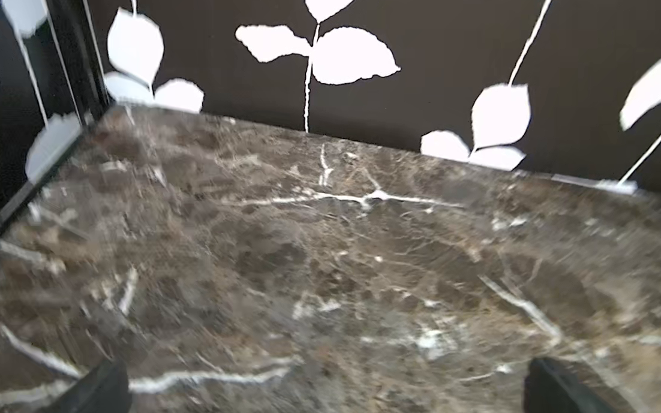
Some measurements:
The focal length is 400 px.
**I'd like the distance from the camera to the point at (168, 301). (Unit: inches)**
It's roughly 14.2 in from the lens.

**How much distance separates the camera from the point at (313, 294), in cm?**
Depth: 38.6 cm.

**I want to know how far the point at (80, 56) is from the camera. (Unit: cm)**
Roughly 47.7 cm from the viewpoint.

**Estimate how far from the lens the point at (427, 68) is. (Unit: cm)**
Roughly 47.3 cm.

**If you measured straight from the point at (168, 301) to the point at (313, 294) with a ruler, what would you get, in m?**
My estimate is 0.127 m.

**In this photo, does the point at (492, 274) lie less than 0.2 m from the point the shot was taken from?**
No

